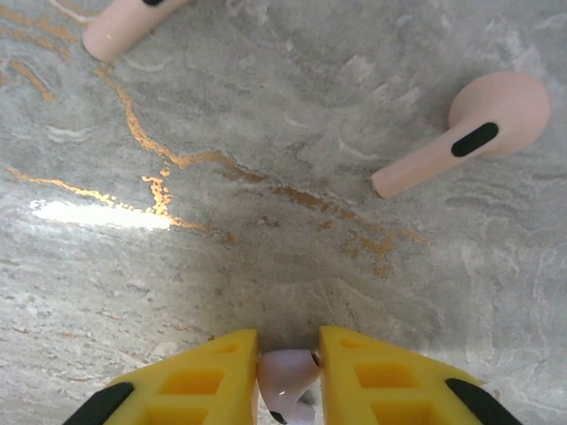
am i right that the small pale earbud at (288,382) is further from camera than the pale pink earbud at (469,137)
True or false? True.
The counter at (267,221) — depth? 77 millimetres.
Can you tell me whether pixel (408,33) or pixel (50,326) is closer to the camera? Pixel (408,33).
Is pixel (284,412) nearer to the camera than pixel (157,50), or the other way round? Pixel (157,50).
Work out how far pixel (431,241) is from the camera's viewpoint. 81 millimetres.
